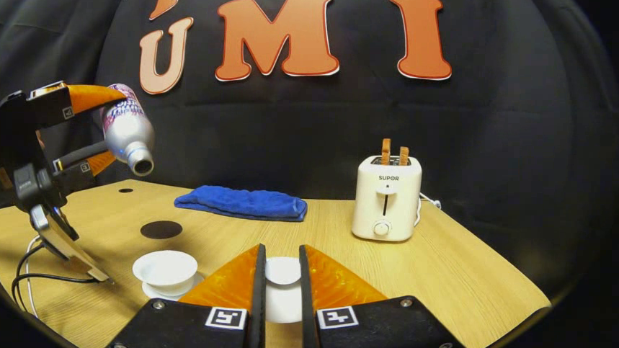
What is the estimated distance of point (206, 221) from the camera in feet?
1.648

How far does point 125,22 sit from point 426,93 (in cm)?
136.0

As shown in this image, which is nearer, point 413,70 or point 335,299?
point 335,299

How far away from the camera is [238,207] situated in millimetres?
546

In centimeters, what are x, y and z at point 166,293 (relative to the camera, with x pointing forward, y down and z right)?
(18.7, 16.0, -15.0)

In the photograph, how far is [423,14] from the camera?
39.7 centimetres

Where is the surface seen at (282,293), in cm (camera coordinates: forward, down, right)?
(11.0, 7.5, -1.2)

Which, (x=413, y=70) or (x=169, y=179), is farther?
(x=169, y=179)

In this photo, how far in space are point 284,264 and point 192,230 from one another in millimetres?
398

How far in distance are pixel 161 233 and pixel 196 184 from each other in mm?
355

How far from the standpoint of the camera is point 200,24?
0.558 metres

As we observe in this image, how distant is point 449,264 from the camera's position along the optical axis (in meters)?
0.299

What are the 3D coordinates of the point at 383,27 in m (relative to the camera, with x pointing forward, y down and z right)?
(0.444, -0.403, 0.202)

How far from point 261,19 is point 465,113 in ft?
2.081

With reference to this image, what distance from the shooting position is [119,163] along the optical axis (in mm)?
758

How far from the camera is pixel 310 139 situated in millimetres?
606

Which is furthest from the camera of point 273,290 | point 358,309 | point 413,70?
point 413,70

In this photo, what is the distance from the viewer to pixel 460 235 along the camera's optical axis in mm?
382

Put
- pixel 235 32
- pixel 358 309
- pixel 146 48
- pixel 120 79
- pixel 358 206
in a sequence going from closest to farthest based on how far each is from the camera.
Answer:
1. pixel 358 309
2. pixel 358 206
3. pixel 235 32
4. pixel 146 48
5. pixel 120 79

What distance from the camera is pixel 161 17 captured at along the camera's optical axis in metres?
0.580

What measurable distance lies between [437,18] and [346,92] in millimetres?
359

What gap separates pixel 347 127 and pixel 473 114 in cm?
35.1
